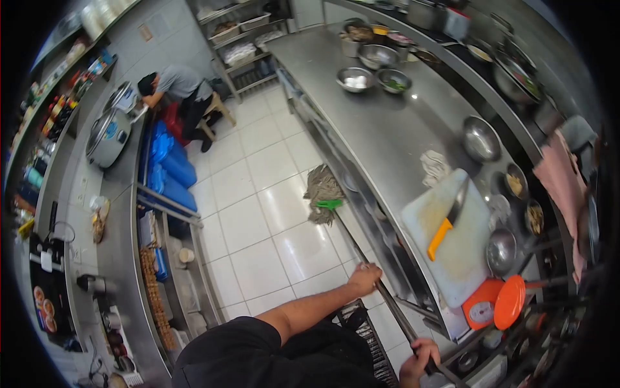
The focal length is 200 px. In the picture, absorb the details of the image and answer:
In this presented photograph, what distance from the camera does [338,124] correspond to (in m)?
0.749

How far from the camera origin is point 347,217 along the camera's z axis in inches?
56.98

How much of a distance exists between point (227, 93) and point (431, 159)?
7.870 ft

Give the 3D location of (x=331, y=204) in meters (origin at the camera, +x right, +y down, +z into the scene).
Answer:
(0.158, 0.061, 1.401)

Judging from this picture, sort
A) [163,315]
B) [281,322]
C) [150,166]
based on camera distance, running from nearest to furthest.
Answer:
[281,322] < [163,315] < [150,166]

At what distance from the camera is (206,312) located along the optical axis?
1140 millimetres

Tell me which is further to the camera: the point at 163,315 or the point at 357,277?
the point at 163,315

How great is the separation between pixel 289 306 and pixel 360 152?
1.798 ft

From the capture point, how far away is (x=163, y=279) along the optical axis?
91.3cm

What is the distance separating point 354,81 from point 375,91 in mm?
108

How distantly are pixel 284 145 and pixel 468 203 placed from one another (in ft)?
5.095

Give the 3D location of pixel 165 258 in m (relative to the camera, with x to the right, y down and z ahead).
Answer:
(-0.930, 0.398, 0.990)

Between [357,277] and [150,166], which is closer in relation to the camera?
[357,277]

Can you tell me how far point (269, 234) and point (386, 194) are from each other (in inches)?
42.86

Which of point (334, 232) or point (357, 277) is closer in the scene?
point (357, 277)

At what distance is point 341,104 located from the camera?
80.0cm

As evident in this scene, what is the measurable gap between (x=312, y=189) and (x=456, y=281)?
1.237m

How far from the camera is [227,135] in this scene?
192.0 cm

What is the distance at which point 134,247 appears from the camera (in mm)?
706

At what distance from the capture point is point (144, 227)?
997 millimetres

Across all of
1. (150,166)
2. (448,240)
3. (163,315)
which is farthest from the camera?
(150,166)

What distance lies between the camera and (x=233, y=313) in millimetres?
1297

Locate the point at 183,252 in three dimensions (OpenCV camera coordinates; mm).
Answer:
(-966, 433, 1270)
